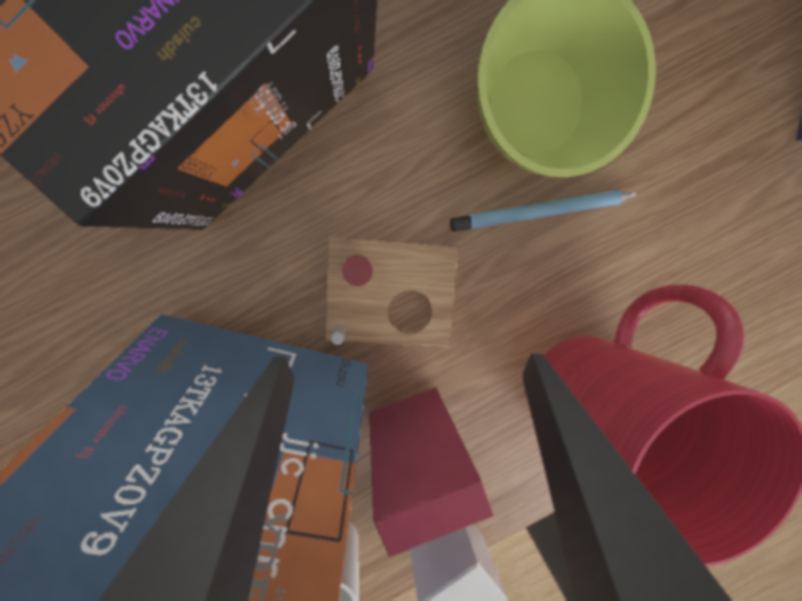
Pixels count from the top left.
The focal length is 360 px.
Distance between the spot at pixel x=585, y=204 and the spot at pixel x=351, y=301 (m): 0.158 meters
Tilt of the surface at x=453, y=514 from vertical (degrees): 90°
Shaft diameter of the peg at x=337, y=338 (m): 0.007 meters
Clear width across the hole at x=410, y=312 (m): 0.028 meters
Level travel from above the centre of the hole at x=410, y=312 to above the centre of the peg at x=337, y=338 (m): 0.045 meters
